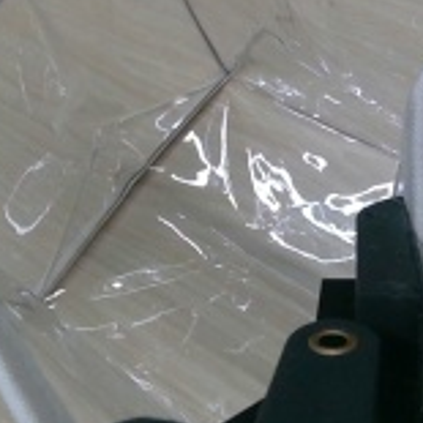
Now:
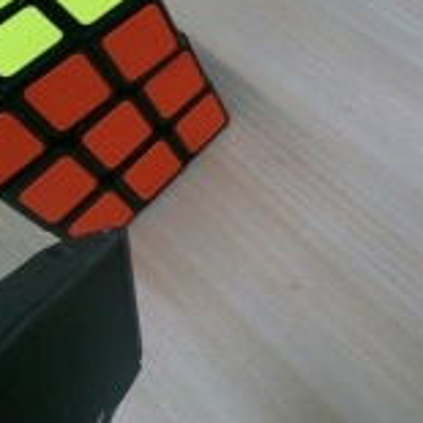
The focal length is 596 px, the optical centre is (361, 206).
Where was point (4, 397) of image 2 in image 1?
on the gripper
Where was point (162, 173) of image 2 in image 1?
out of view
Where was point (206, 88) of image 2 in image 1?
out of view
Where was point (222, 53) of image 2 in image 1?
out of view
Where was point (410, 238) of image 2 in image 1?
out of view
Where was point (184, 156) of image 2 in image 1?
out of view
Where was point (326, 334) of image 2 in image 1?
out of view
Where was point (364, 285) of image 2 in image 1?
out of view
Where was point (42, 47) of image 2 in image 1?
out of view
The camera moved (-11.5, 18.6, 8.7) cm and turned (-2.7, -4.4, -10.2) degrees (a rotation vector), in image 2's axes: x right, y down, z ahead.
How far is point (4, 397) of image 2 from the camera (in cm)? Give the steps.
Same point in image 1: it moves with the camera, so can't triangulate
Depth by eye ≈ 5.9 cm
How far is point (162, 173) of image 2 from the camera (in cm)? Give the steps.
Same point in image 1: out of view, so can't triangulate
Depth by eye ≈ 16.2 cm
